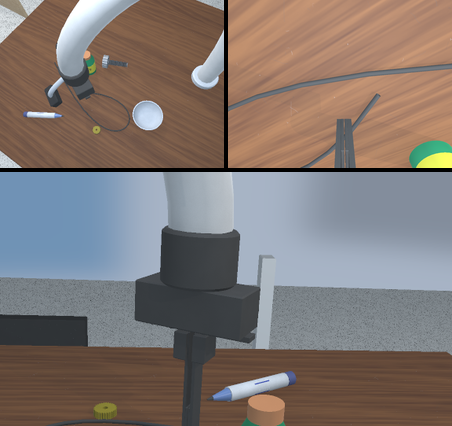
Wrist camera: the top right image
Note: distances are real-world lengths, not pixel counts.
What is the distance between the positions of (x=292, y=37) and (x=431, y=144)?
0.17m

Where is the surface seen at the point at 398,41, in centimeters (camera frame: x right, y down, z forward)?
(4.5, -3.3, 11.2)

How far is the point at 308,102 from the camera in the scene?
13.6cm

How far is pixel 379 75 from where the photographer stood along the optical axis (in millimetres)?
120

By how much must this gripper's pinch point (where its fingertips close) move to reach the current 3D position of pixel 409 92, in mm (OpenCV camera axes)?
(59, -28, 10)

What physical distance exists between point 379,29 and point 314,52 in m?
0.05

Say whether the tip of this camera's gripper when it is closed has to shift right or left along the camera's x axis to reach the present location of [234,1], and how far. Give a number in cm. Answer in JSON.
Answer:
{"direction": "left", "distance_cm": 7.9}

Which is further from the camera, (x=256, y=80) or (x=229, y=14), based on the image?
(x=256, y=80)

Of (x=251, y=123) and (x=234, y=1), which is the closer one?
(x=234, y=1)

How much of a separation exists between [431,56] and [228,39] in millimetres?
161

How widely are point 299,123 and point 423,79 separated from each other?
0.404 ft

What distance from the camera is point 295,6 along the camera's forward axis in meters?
0.10

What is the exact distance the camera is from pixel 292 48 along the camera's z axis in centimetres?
11.5

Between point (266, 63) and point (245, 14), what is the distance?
37 mm

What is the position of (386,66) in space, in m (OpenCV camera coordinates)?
(0.039, -0.015, 0.120)

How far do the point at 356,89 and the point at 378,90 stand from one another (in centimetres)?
1.9

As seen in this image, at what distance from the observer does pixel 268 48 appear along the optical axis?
0.379ft

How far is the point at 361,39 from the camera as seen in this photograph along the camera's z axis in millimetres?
112

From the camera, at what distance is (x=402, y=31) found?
109 mm

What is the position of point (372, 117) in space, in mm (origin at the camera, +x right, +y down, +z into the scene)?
(32, 33, 141)

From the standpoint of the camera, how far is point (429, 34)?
109 mm

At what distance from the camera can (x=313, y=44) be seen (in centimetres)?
11.4

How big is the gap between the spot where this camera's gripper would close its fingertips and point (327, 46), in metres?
0.07
